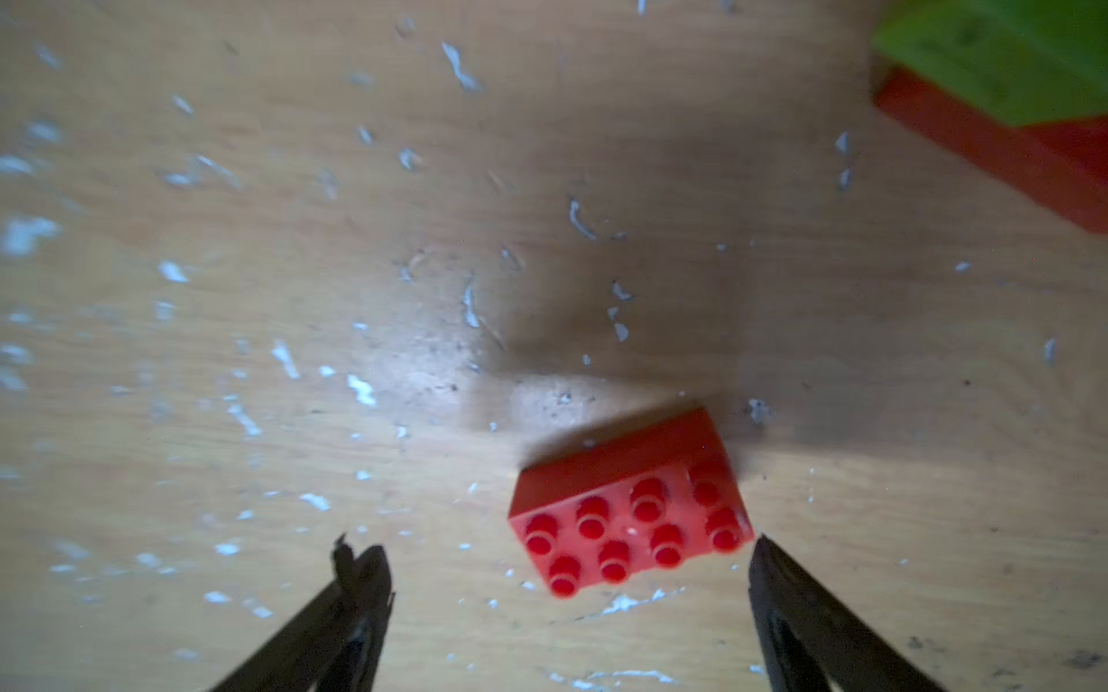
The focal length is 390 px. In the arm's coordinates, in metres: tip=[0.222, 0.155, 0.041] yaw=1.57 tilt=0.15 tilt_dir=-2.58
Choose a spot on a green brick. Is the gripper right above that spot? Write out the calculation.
Green brick: pixel (1017, 56)
Where the gripper would land: (567, 518)
Gap right in the picture ≈ 0.065 m
Gap up in the picture ≈ 0.098 m
Picture right, in the arm's axes = (cos(yaw), sin(yaw)) = (cos(1.57), sin(1.57)) = (0.001, 1.000)
Picture up, in the arm's axes = (-sin(yaw), cos(yaw)) = (-1.000, 0.001)
Move = gap right * picture right + gap up * picture up = 0.065 * (0.001, 1.000) + 0.098 * (-1.000, 0.001) = (-0.098, 0.065) m
New position = tip + move = (0.222, 0.155) + (-0.098, 0.065) = (0.124, 0.220) m
Distance to move = sqrt((-0.098)^2 + 0.065^2) = 0.118 m
Lined up (within 0.02 m)? 0.118 >= 0.02, so no
